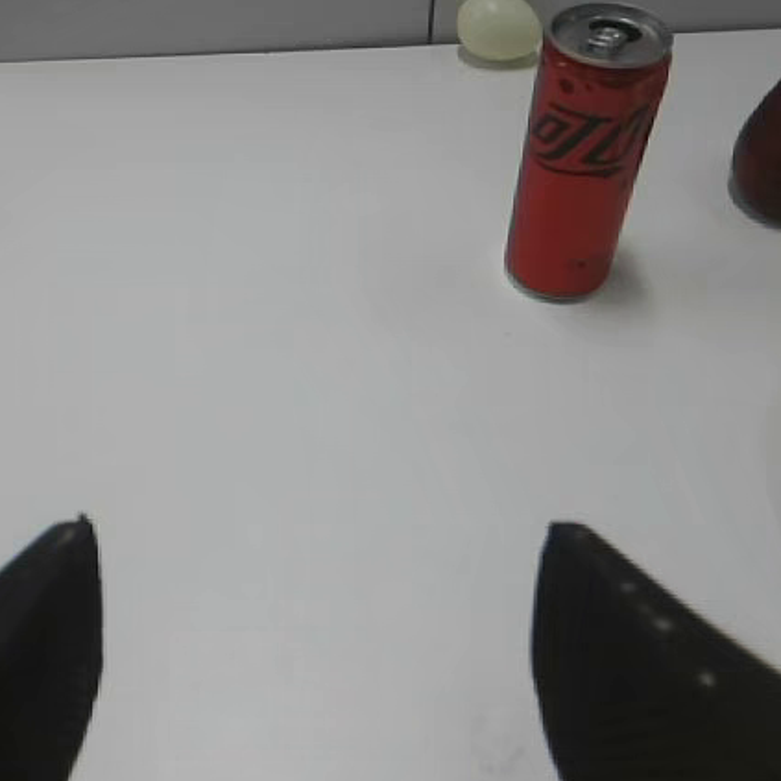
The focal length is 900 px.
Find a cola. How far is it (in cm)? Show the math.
Position in the image: (588, 152)
Endpoints: (555, 302), (617, 5)
Size in the image = √((617 − 555)² + (302 − 5)²) = 303 px
True size ≈ 14.3 cm
Distance = focal length × true size / size in the image = 900 × 14.3 / 303 = 42.5 cm
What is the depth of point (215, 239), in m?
0.507
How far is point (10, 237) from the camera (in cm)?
51.0
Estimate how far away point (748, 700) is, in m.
0.078
